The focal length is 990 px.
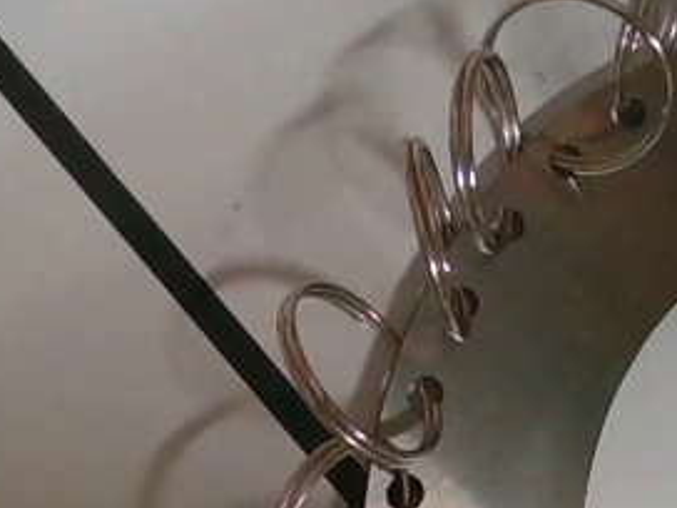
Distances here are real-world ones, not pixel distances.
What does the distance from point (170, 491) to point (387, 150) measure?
0.05 metres

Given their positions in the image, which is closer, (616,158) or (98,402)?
(98,402)

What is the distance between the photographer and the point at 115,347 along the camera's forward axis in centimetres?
10.6

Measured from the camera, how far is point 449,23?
12.5 cm

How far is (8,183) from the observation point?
0.11 metres

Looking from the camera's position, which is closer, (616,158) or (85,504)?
(85,504)

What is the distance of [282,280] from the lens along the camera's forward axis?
0.11 metres

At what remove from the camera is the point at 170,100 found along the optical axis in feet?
0.37

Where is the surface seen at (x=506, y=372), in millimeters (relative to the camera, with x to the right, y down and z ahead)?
(20, 14, 117)

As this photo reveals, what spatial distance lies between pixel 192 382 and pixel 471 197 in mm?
40

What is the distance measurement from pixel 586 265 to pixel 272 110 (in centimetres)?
4.3

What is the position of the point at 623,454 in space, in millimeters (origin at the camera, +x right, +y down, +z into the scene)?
(35, 25, 120)

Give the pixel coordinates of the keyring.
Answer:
(523, 422)

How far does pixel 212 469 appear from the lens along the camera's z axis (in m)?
0.11

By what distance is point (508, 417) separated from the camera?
11.6 centimetres

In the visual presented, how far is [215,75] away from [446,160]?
0.03 metres

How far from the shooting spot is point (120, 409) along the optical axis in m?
0.10
